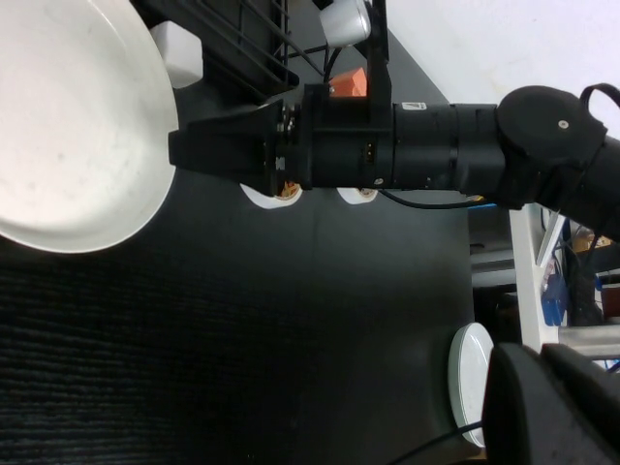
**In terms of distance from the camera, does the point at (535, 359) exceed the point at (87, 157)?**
No

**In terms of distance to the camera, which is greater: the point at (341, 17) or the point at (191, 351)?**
Farther: the point at (191, 351)

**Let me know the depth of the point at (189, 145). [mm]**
377 millimetres.

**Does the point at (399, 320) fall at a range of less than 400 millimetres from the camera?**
No

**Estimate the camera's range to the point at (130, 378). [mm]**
Close to 380 millimetres.

